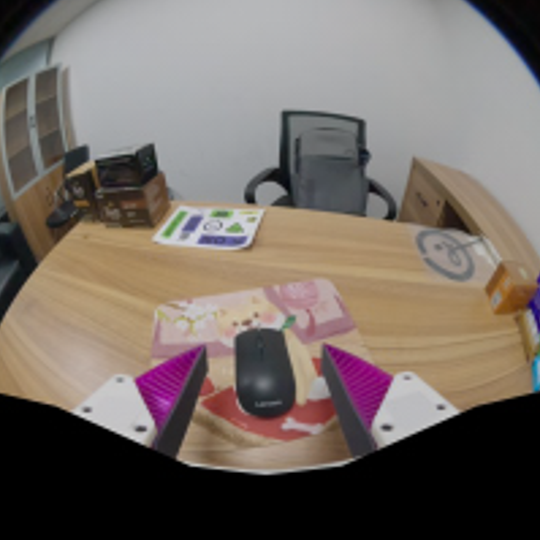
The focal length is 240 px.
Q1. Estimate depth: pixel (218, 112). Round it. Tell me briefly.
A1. About 1.3 m from the camera.

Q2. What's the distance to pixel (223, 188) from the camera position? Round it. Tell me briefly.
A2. Maybe 1.7 m.

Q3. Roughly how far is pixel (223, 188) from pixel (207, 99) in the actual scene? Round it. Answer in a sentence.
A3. They're about 0.7 m apart.

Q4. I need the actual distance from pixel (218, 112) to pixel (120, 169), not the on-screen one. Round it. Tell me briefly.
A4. 1.2 m or so.

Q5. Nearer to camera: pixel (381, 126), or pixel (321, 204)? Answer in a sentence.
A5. Pixel (321, 204) is in front.

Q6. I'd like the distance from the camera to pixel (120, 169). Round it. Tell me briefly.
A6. 0.4 m.

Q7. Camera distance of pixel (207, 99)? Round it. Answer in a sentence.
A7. I'd say 1.2 m.

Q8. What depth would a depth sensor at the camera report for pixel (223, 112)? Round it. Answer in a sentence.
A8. It's roughly 1.3 m from the lens.

